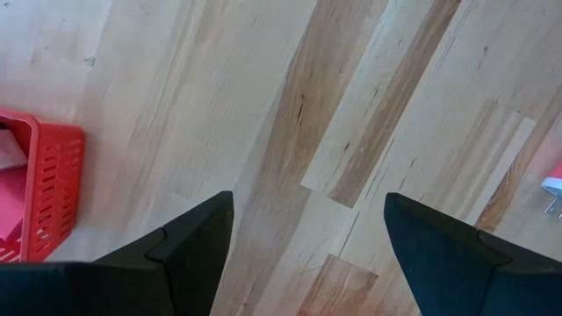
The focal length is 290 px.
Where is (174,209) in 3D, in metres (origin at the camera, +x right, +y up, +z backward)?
(-0.085, -0.039, -0.223)

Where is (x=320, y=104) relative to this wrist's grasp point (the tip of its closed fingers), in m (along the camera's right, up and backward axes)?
(0.017, 0.059, -0.095)

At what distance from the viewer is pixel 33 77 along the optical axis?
21.3cm

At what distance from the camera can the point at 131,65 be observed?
0.21 metres

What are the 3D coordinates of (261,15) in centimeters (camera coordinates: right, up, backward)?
(-1.5, 10.1, -19.8)

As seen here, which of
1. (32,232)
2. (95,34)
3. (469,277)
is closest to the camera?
(469,277)

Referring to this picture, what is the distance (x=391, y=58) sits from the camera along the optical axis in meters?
0.20

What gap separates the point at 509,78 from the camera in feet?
0.64

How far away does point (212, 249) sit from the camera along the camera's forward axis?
0.08 m

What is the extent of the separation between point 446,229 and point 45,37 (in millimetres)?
279

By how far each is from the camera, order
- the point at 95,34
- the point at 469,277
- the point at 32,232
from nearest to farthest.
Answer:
the point at 469,277, the point at 32,232, the point at 95,34

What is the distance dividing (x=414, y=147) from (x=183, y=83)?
17.4cm

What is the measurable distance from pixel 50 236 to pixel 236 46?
0.19 meters

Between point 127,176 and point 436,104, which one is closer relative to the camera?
point 436,104

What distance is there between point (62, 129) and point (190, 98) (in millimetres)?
86

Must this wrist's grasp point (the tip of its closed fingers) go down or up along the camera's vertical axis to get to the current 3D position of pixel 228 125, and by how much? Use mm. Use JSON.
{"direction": "up", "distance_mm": 44}

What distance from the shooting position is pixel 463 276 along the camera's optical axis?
0.07m

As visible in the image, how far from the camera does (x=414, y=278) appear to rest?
3.44 inches

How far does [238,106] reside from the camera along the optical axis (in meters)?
0.21

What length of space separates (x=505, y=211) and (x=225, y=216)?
0.715 feet

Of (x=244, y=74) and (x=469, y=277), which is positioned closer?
(x=469, y=277)

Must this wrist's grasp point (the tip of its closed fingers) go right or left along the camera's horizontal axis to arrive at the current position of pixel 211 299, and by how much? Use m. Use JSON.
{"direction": "left", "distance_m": 0.032}

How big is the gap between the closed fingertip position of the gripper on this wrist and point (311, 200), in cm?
10.8

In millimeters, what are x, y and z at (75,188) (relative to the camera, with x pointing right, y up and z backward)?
(-161, -22, -219)

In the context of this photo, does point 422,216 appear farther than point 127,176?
No

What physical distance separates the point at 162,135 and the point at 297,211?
0.12 meters

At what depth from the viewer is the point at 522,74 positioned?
19.4 cm
